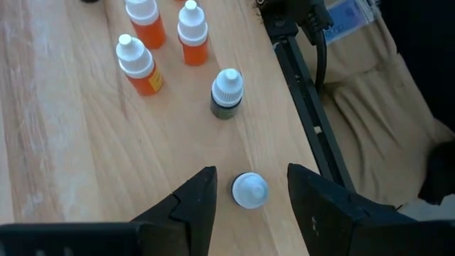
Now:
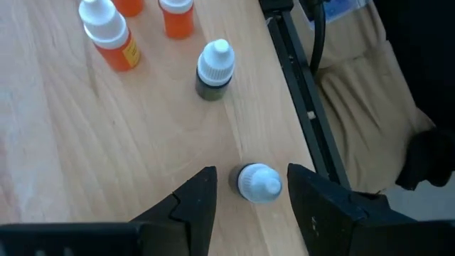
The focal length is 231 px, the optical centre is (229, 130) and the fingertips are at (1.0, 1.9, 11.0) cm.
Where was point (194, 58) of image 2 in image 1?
[209, 82]
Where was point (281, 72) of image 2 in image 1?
[288, 90]
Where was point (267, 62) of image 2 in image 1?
[275, 83]
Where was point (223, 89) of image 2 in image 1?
[235, 109]
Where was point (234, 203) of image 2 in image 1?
[248, 213]
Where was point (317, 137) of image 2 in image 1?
[324, 150]
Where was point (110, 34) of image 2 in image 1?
[139, 67]
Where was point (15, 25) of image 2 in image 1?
[63, 62]
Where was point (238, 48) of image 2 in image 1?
[248, 70]
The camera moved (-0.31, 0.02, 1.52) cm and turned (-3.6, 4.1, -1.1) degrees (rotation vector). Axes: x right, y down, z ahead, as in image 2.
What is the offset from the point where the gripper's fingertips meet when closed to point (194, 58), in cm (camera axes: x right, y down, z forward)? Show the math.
In image 1: (209, 82)
Lens distortion: small
Corrected for the turn = (209, 82) rotated by (3.6, -4.1, 1.1) degrees = (193, 66)
Shift in y = 66 - 58 = 8 px, too small to triangulate
Depth ≈ 13.7 cm
Right of the camera = (x - centre x) * depth / focal length = (194 - 229) * 13.7 / 231 = -2.1 cm
Down from the camera = (y - centre y) * depth / focal length = (58 - 130) * 13.7 / 231 = -4.3 cm
Offset = (right, down, depth) - fingertips = (-2.1, -4.3, 13.7) - (1.0, 1.9, 11.0) = (-3.1, -6.2, 2.7) cm
Between the fingers? no
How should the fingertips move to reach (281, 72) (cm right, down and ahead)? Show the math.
In image 1: (288, 90)
Lens distortion: small
Corrected for the turn = (288, 90) rotated by (3.6, -4.1, 1.1) degrees = (272, 77)
Shift in x = 272 - 281 = -9 px, too small to triangulate
Depth ≈ 14.6 cm
Right of the camera = (x - centre x) * depth / focal length = (281 - 229) * 14.6 / 231 = 3.3 cm
Down from the camera = (y - centre y) * depth / focal length = (72 - 130) * 14.6 / 231 = -3.7 cm
Offset = (right, down, depth) - fingertips = (3.3, -3.7, 14.6) - (1.0, 1.9, 11.0) = (2.3, -5.6, 3.6) cm
Between the fingers? no
